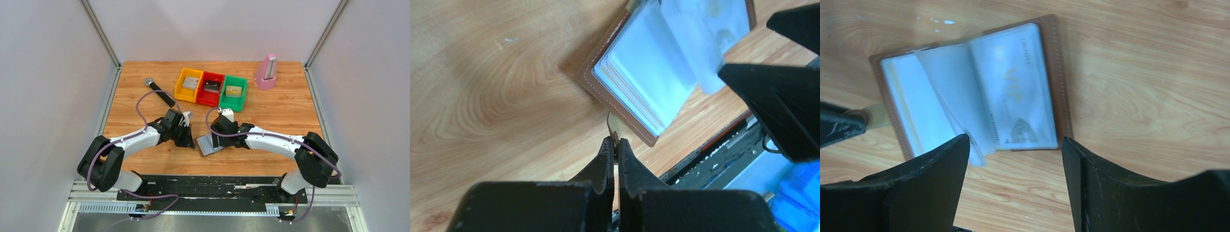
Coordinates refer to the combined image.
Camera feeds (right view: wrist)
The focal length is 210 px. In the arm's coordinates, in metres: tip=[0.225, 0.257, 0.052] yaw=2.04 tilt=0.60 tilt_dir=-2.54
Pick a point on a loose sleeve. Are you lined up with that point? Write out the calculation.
Loose sleeve: at (958, 104)
Spot straight below the gripper: (1019, 128)
Gap right in the image ≈ -0.049 m
Gap up in the image ≈ 0.021 m
Image right, in the arm's axes = (cos(yaw), sin(yaw)) = (cos(2.04), sin(2.04)) = (-0.452, 0.892)
Image up, in the arm's axes = (-sin(yaw), cos(yaw)) = (-0.892, -0.452)
Move = gap right * image right + gap up * image up = -0.049 * (-0.452, 0.892) + 0.021 * (-0.892, -0.452) = (0.003, -0.053) m
Goal = tip + move = (0.225, 0.257) + (0.003, -0.053) = (0.228, 0.204) m
Distance to move = sqrt(0.003^2 + (-0.053)^2) = 0.053 m
Lined up (within 0.02 m)? 0.053 >= 0.02, so no
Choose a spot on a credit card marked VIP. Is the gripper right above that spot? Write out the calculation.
Credit card marked VIP: at (1013, 92)
Spot straight below the gripper: (1019, 128)
Gap right in the image ≈ -0.003 m
Gap up in the image ≈ 0.031 m
Image right, in the arm's axes = (cos(yaw), sin(yaw)) = (cos(2.04), sin(2.04)) = (-0.452, 0.892)
Image up, in the arm's axes = (-sin(yaw), cos(yaw)) = (-0.892, -0.452)
Move = gap right * image right + gap up * image up = -0.003 * (-0.452, 0.892) + 0.031 * (-0.892, -0.452) = (-0.026, -0.017) m
Goal = tip + move = (0.225, 0.257) + (-0.026, -0.017) = (0.199, 0.240) m
Distance to move = sqrt((-0.026)^2 + (-0.017)^2) = 0.031 m
Lined up (within 0.02 m)? 0.031 >= 0.02, so no
